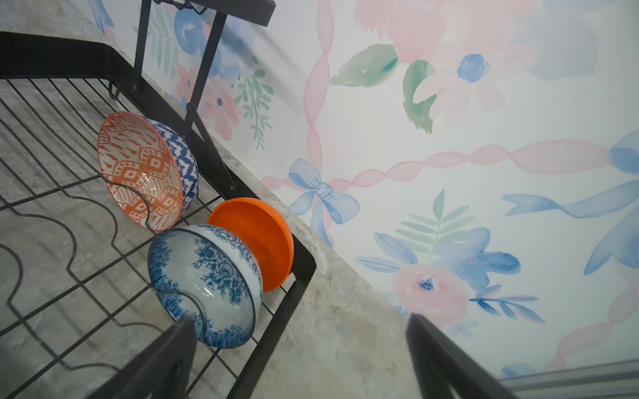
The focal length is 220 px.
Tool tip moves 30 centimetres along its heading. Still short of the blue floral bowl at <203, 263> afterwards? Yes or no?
no
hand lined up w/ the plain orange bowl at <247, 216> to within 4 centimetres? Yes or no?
no
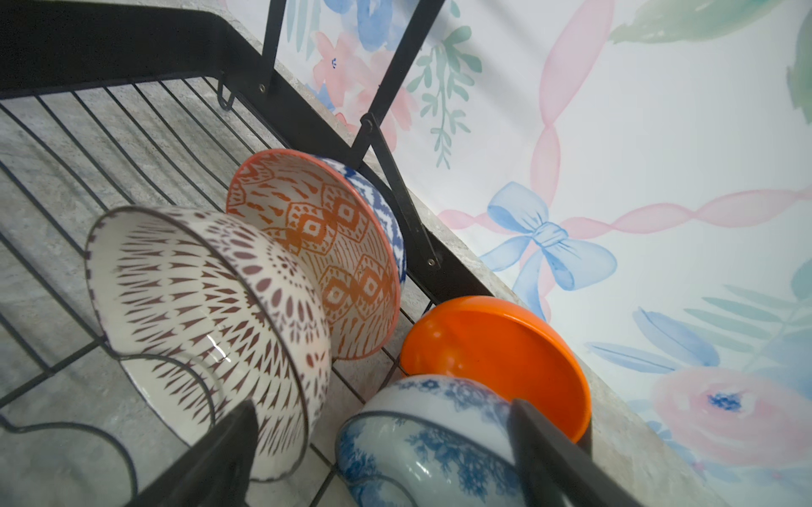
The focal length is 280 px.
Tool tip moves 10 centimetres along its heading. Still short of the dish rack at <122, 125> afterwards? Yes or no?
yes
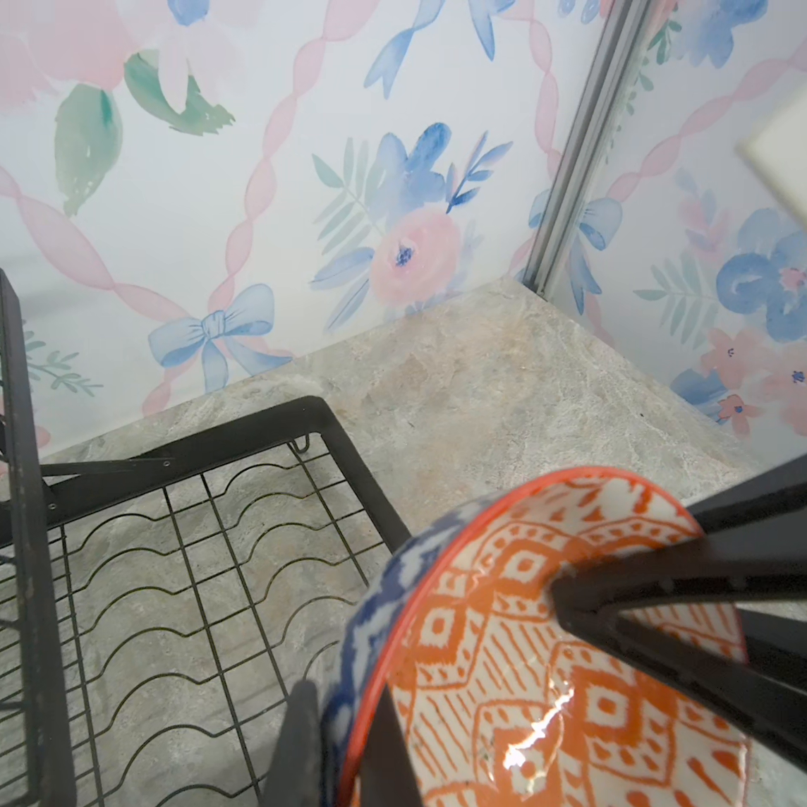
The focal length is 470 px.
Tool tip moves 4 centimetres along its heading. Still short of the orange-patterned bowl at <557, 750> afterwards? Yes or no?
no
